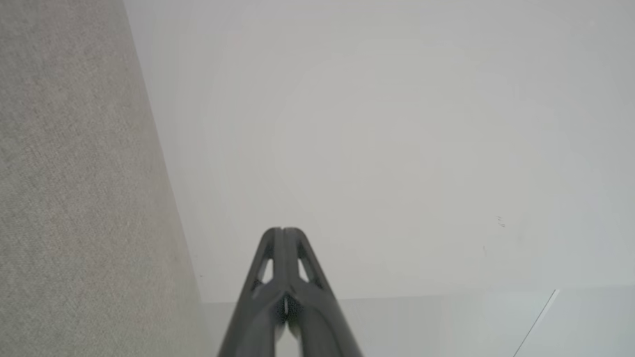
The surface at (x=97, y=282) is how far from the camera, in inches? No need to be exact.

10

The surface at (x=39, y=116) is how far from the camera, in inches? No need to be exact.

8

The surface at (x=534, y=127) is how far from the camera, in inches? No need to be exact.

23

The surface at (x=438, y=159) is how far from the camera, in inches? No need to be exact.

24

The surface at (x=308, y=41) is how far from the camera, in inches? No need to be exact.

20

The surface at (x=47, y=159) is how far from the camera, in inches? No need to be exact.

8

